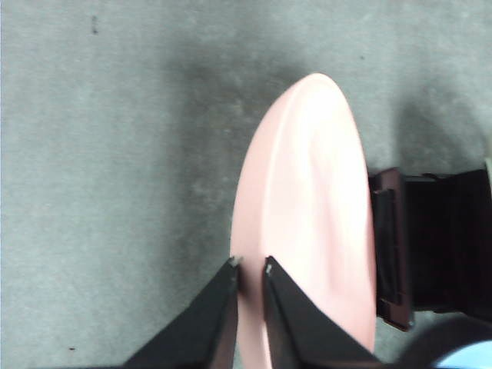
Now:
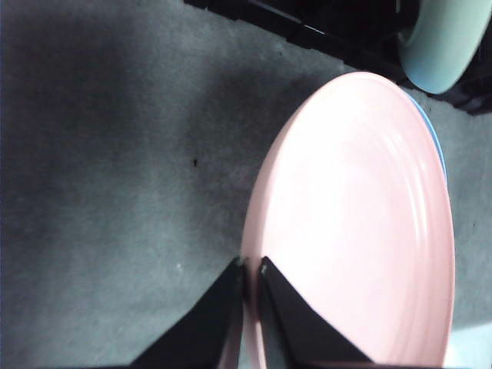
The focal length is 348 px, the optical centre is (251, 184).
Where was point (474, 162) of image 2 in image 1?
out of view
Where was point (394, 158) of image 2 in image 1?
out of view
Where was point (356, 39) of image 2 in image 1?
[438, 298]
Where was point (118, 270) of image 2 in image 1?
out of view
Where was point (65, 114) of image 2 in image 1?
out of view
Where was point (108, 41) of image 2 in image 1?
out of view
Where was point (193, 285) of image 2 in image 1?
out of view
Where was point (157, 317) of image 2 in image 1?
out of view
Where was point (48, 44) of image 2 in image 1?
out of view
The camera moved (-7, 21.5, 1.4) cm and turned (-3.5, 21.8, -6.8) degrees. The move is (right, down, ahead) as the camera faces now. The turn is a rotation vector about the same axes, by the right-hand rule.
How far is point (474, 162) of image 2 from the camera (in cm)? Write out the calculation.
In image 1: out of view, so can't triangulate
Depth by eye ≈ 45.4 cm
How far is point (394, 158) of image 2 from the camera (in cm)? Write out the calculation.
In image 1: out of view, so can't triangulate
Depth by eye ≈ 22.8 cm
